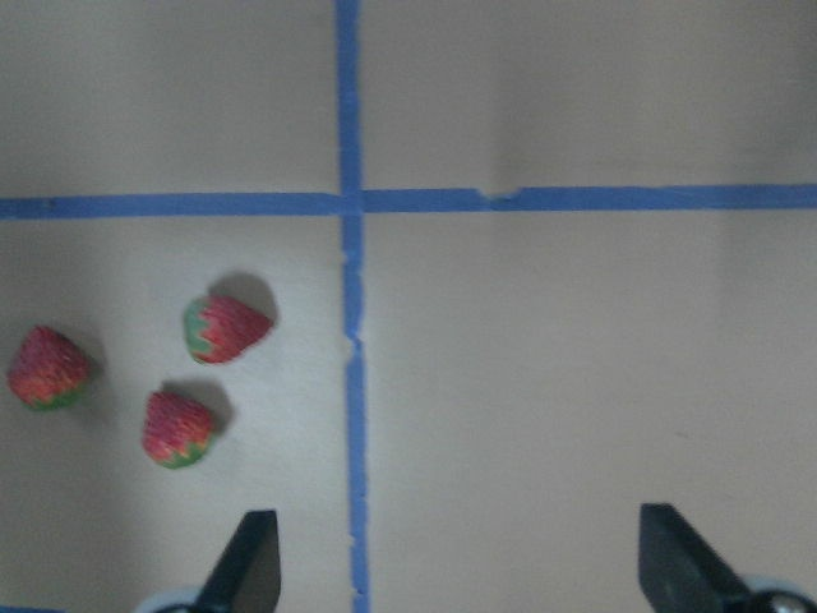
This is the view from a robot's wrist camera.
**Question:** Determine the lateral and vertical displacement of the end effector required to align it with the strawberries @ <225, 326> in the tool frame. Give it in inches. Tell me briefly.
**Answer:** You'd move 3.6 inches to the left and 1.6 inches up.

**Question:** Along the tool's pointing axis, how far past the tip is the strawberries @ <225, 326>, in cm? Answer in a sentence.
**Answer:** In the gripper's forward direction, the gap from the tips to the strawberries @ <225, 326> measures 9.2 centimeters.

